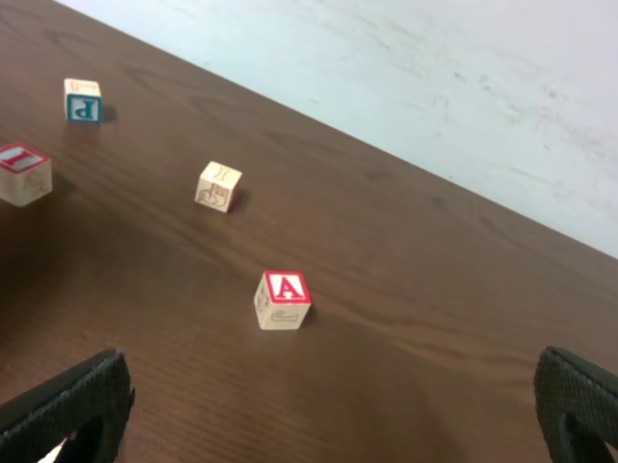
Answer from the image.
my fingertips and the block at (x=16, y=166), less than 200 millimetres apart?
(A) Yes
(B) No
(B)
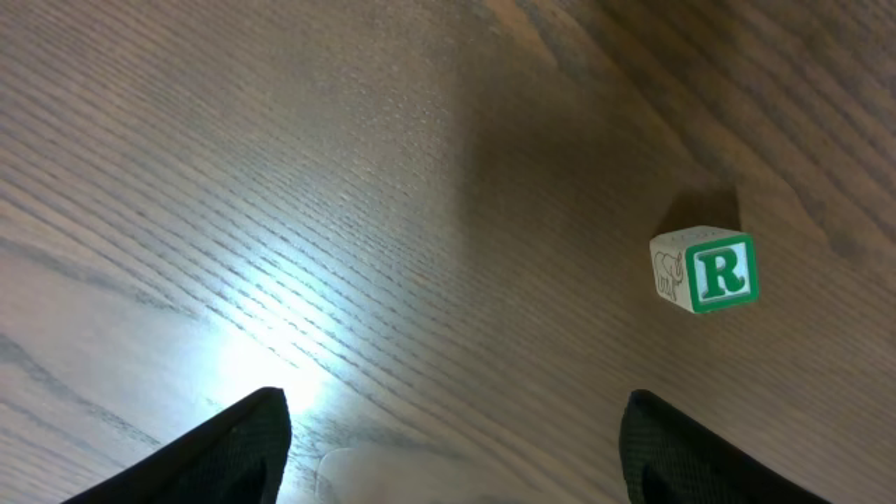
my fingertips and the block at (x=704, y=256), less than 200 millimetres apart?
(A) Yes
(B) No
(A)
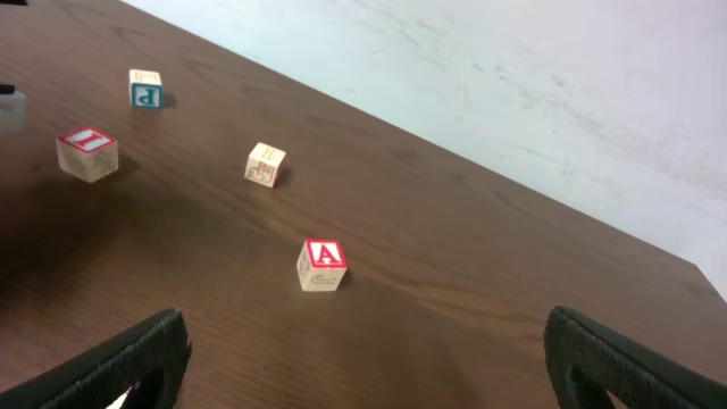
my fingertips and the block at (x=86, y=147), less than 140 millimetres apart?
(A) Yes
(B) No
(B)
